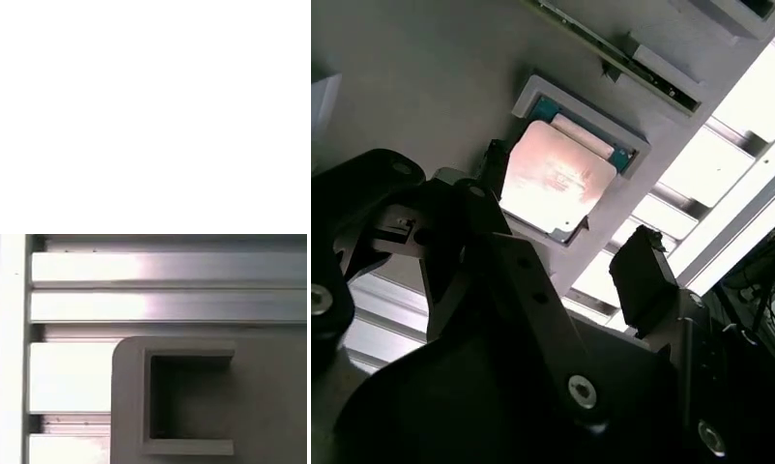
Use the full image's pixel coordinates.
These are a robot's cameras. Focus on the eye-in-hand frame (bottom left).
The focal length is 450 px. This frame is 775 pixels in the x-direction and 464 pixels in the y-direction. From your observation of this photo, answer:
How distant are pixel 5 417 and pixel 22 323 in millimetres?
42

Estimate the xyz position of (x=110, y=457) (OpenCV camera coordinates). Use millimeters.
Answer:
(-18, 46, 186)

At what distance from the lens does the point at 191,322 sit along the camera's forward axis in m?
0.20

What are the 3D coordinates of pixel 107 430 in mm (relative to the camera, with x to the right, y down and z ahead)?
(-20, 36, 195)

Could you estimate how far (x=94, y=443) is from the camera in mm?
193

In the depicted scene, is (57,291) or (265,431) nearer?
(265,431)

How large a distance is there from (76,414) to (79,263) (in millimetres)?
67

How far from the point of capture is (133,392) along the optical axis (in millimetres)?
190

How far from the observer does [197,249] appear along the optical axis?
206 mm

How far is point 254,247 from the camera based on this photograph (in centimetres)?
20.4

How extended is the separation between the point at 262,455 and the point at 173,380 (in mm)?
48

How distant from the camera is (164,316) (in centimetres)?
20.1

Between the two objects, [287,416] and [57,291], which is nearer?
[287,416]

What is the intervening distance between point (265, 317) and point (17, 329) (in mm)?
109

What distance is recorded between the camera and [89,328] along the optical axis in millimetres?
204

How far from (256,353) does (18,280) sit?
109 mm

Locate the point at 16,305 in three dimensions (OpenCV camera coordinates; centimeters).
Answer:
(-6.0, -1.8, 20.6)

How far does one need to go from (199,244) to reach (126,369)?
64 mm

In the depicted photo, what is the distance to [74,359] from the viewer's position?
0.20 metres

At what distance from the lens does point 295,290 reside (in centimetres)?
19.9

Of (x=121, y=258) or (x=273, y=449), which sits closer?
(x=273, y=449)
